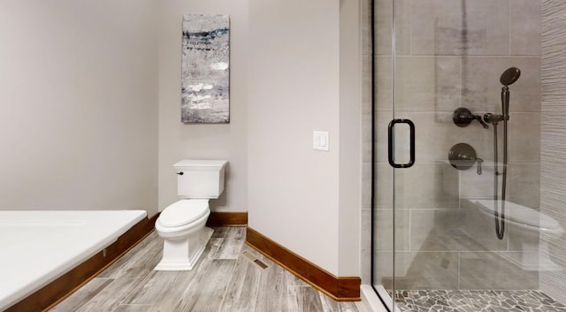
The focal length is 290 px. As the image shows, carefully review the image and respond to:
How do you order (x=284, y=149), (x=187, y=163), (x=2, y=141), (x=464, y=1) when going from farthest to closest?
(x=187, y=163), (x=284, y=149), (x=464, y=1), (x=2, y=141)

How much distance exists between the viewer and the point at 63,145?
1427 mm

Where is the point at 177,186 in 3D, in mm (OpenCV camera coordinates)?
(-1139, 324, 3117)

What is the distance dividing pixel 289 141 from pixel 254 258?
1.03 meters

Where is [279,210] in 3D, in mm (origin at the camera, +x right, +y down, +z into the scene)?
(-32, 445, 2348)

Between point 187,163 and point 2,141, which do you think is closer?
point 2,141

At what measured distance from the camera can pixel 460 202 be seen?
1580mm

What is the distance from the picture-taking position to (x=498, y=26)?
1.35m

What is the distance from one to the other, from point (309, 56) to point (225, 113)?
1.47 meters

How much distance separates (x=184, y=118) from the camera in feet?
10.5

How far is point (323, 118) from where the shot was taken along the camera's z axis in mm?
1921

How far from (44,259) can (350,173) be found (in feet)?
4.97

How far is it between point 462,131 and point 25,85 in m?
2.07

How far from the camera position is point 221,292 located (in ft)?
6.20

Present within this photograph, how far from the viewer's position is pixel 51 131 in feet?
4.46

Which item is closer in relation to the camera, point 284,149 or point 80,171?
point 80,171

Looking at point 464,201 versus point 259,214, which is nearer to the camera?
point 464,201

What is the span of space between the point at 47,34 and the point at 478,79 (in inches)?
81.1

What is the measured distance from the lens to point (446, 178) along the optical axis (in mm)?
1602

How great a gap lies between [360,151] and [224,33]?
87.3 inches

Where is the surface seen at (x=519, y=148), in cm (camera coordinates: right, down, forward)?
(112, -3, 137)

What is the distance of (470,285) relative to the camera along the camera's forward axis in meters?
1.51

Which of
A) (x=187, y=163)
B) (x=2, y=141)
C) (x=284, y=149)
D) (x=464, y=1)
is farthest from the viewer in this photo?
(x=187, y=163)
